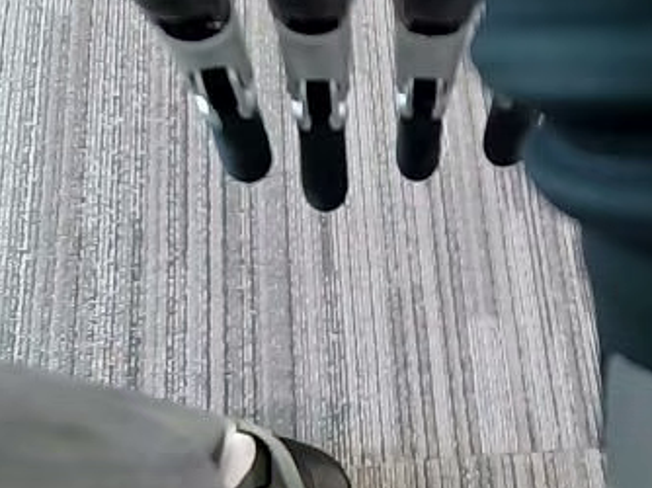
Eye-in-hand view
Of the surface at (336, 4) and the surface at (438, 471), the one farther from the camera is the surface at (438, 471).
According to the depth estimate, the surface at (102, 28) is 52.2 cm from the camera.
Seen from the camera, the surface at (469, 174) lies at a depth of 51.2 cm.
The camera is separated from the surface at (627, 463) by 6.4 cm.
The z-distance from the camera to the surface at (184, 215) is 46.1 cm.
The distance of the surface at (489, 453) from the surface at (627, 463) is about 38.4 cm.
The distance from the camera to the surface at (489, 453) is 41.5 cm.
